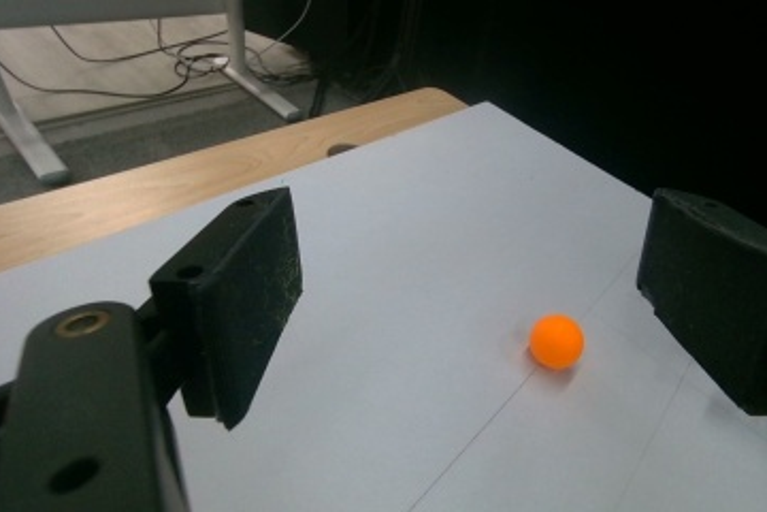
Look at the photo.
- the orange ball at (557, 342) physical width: 39 millimeters
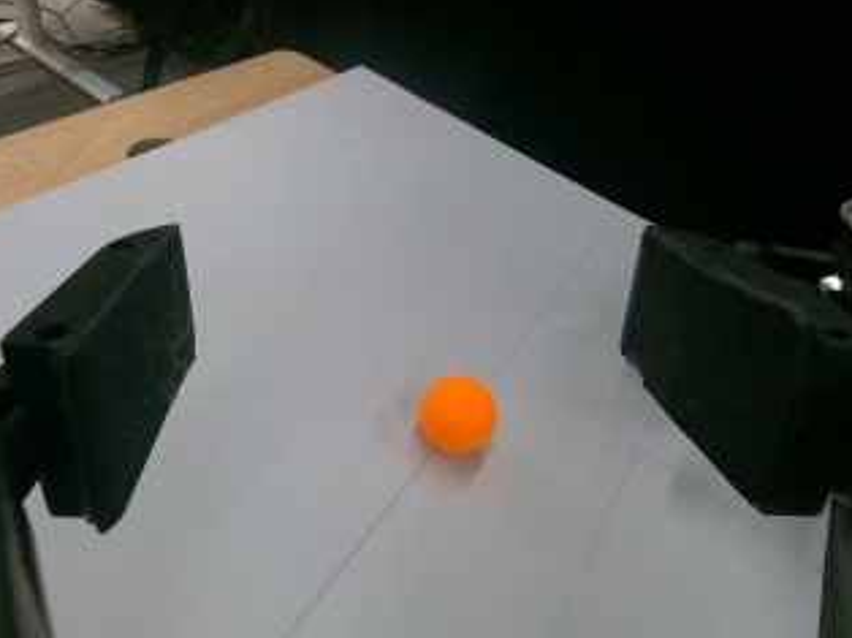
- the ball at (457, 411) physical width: 40 millimeters
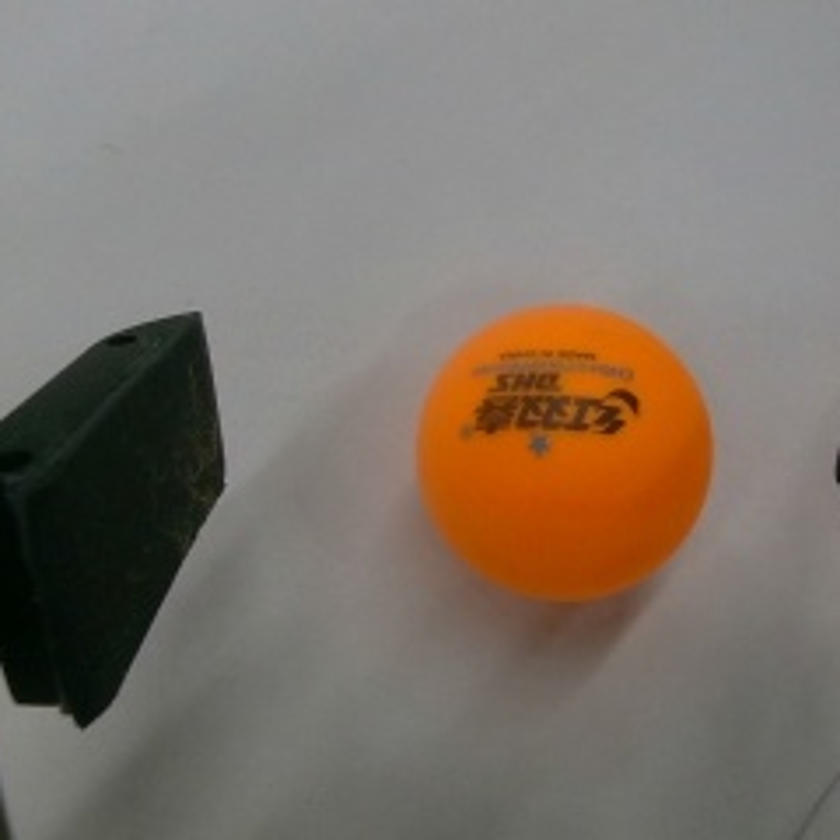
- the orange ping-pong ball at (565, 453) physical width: 36 millimeters
